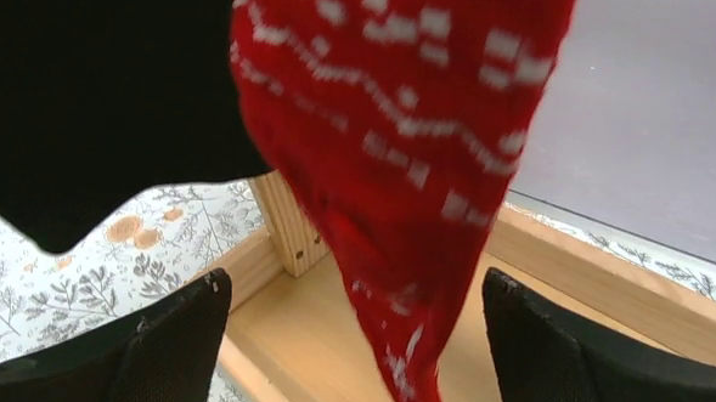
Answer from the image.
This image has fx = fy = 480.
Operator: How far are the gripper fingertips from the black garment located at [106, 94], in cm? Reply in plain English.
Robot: Close to 14.5cm.
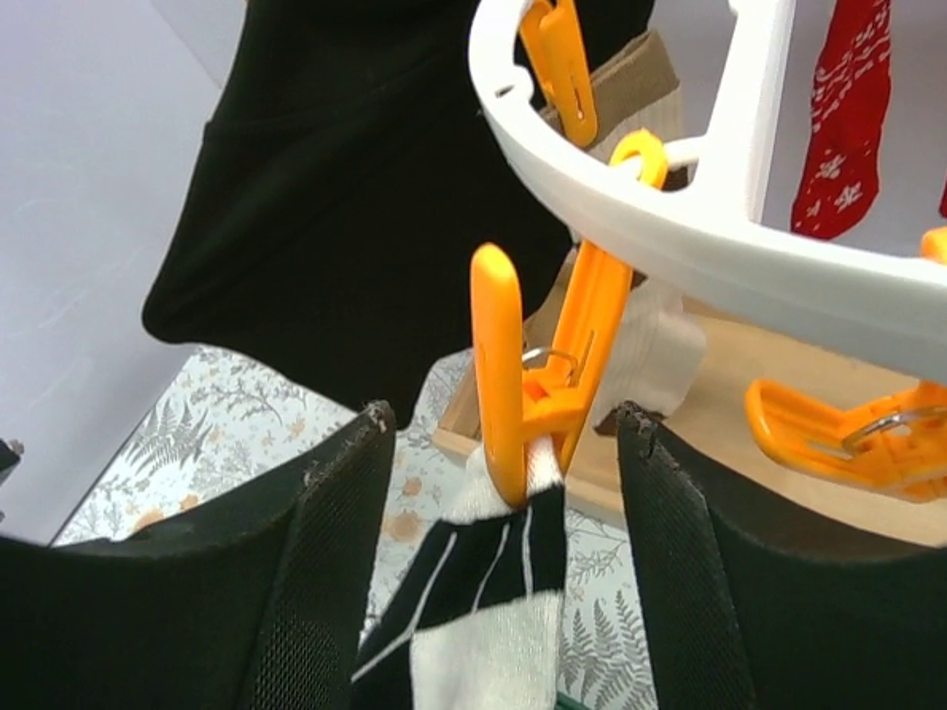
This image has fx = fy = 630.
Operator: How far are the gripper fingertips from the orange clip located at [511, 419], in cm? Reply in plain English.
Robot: Close to 3.4cm.
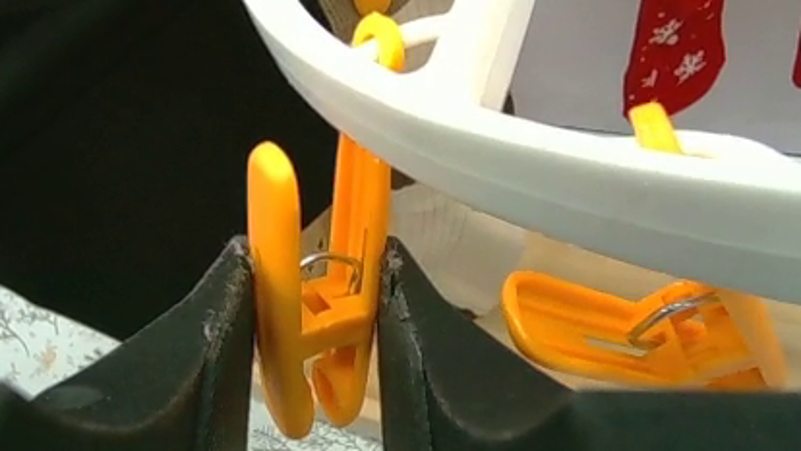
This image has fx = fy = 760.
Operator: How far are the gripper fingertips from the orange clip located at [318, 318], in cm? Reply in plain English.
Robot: Close to 2.0cm.
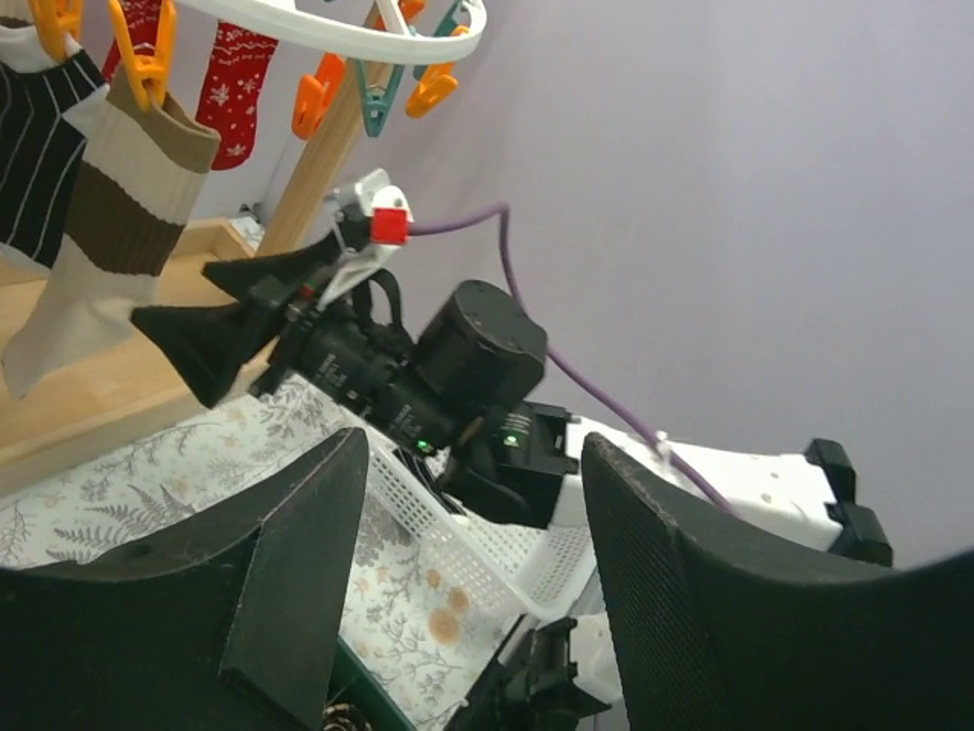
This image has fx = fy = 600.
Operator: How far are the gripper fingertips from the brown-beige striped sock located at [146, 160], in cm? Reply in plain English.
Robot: Close to 31.0cm.
